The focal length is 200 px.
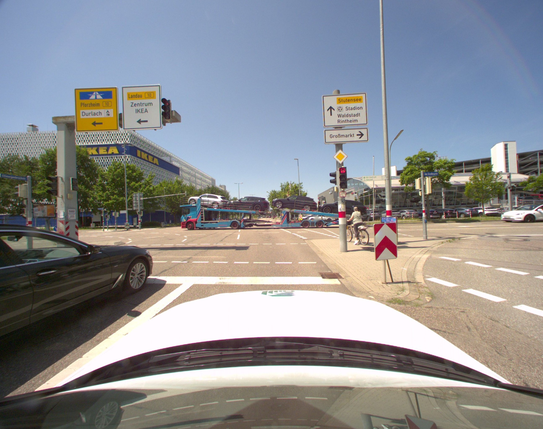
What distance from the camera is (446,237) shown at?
1063 centimetres

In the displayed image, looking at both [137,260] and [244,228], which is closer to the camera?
[137,260]

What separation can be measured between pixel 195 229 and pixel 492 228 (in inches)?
1032

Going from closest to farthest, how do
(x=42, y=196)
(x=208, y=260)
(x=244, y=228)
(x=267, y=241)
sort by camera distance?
1. (x=208, y=260)
2. (x=267, y=241)
3. (x=244, y=228)
4. (x=42, y=196)

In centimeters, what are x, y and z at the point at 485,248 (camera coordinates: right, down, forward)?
(783, 131, 758)

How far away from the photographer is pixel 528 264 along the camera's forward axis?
17.9 feet

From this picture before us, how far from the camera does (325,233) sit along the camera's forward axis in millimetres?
14567

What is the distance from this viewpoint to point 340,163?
786 centimetres

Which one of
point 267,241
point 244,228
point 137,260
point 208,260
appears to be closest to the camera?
point 137,260

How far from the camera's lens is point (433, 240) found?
9.91 metres

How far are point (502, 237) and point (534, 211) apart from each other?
14.4 metres

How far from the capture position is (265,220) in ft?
77.3

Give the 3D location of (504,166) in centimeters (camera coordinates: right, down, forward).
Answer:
(8655, -1741, 7662)

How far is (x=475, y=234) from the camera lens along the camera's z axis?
37.4ft

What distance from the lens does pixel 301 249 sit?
28.4 feet

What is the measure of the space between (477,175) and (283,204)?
2610 cm

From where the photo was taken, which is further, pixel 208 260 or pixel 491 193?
pixel 491 193

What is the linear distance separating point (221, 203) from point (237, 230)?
475 cm

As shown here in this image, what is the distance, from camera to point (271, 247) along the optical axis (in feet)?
30.4

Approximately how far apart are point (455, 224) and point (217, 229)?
23994mm

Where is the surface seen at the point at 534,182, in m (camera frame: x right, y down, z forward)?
(27.20, -3.17, 21.35)

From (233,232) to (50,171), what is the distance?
56.3 meters

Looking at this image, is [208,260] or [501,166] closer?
[208,260]
